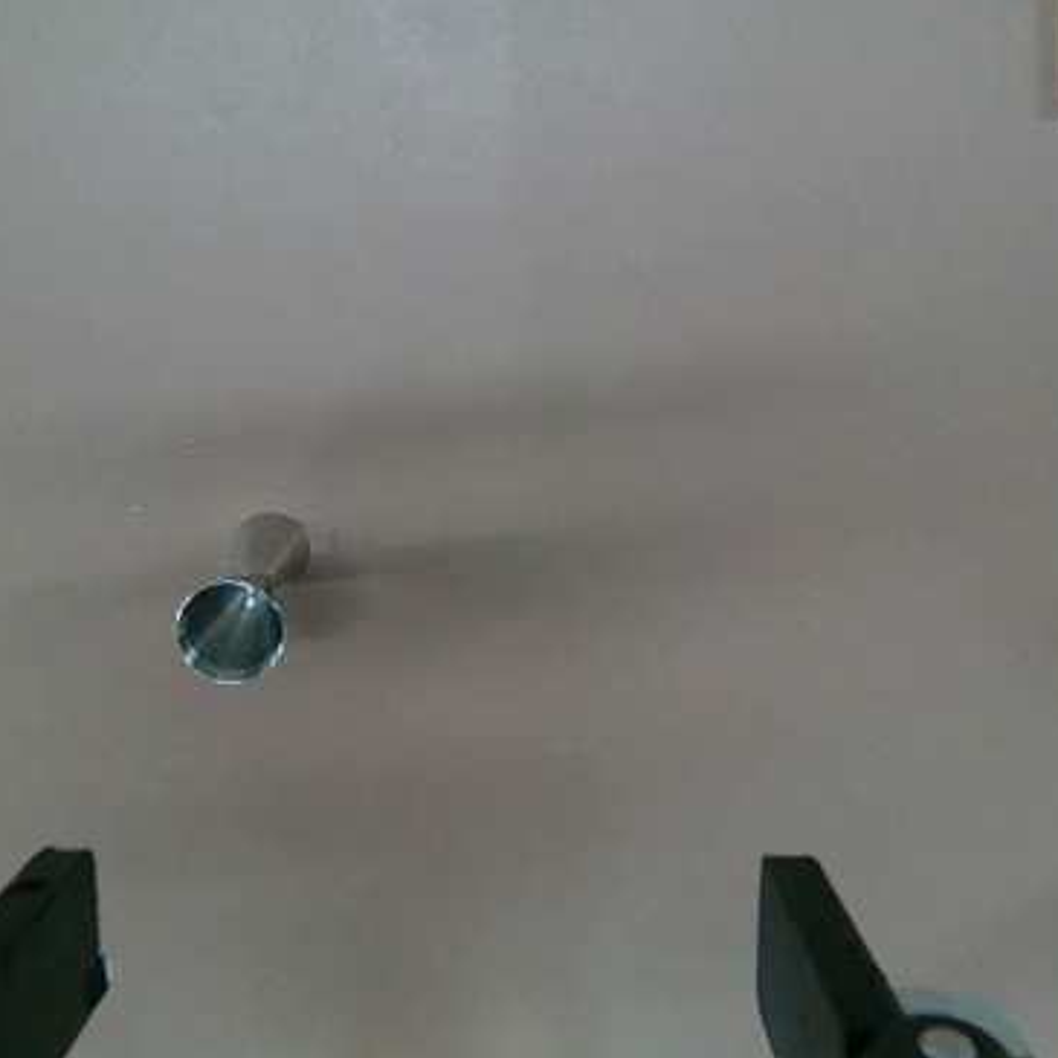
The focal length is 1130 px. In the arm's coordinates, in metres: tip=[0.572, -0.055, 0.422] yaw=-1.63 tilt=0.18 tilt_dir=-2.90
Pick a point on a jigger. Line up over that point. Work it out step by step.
Jigger: at (227, 624)
Where the gripper would land: (440, 356)
Offset right in the image ≈ -0.099 m
Offset up in the image ≈ -0.101 m
Image right, in the arm's axes = (cos(yaw), sin(yaw)) = (cos(-1.63), sin(-1.63)) = (-0.059, -0.998)
Image up, in the arm's axes = (-sin(yaw), cos(yaw)) = (0.998, -0.059)
Move = offset right · image right + offset up · image up = -0.099 · (-0.059, -0.998) + (-0.101) · (0.998, -0.059) = (-0.095, 0.105) m
New position = tip + move = (0.572, -0.055) + (-0.095, 0.105) = (0.477, 0.050) m
Distance to move = √((-0.095)² + 0.105²) = 0.142 m
Lined up already (within 0.02 m)? 0.142 ≥ 0.02, so no
